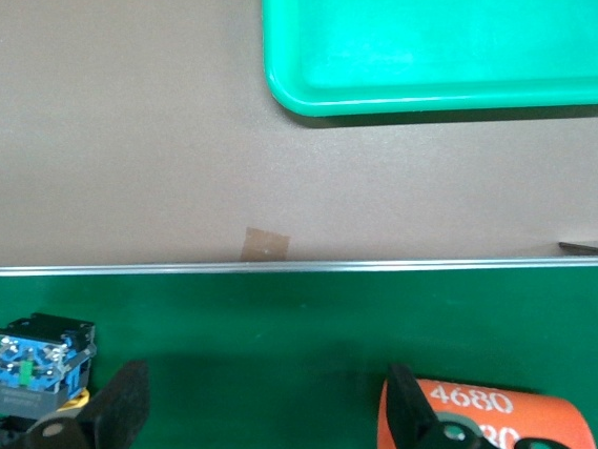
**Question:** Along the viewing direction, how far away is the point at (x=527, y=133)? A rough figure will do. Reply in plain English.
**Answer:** From the lens, the point at (x=527, y=133) is about 26 centimetres away.

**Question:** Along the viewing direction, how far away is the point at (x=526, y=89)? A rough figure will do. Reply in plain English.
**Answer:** From the lens, the point at (x=526, y=89) is about 24 centimetres away.

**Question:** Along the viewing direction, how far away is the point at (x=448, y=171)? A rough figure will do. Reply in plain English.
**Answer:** From the lens, the point at (x=448, y=171) is about 26 centimetres away.

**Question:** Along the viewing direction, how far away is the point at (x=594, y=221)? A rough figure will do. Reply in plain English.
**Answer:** From the lens, the point at (x=594, y=221) is about 26 centimetres away.

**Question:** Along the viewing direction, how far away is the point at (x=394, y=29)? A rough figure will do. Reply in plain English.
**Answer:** From the lens, the point at (x=394, y=29) is about 26 centimetres away.

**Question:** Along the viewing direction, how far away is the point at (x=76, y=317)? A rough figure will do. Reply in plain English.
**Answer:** From the lens, the point at (x=76, y=317) is about 21 centimetres away.

